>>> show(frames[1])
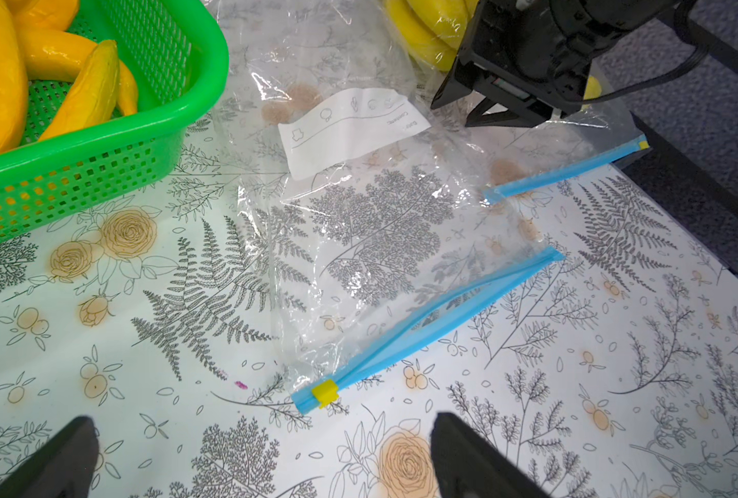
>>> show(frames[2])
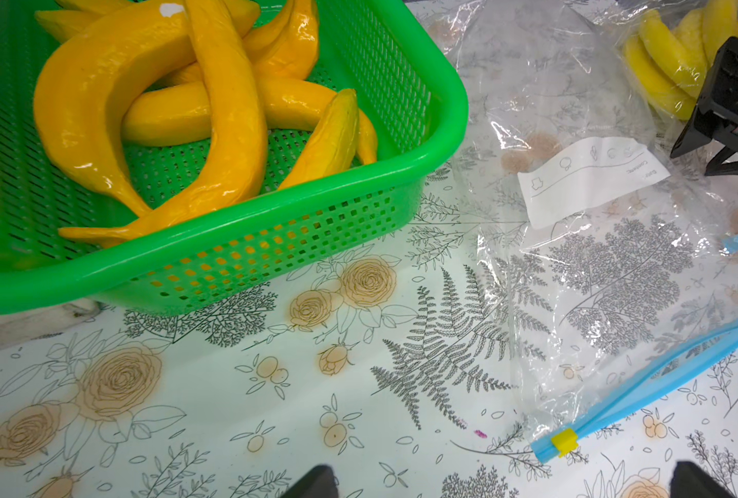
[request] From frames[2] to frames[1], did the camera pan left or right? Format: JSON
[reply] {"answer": "right"}
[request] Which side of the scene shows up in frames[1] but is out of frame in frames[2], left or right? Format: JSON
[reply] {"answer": "right"}
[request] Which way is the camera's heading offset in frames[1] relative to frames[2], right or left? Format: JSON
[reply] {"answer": "right"}
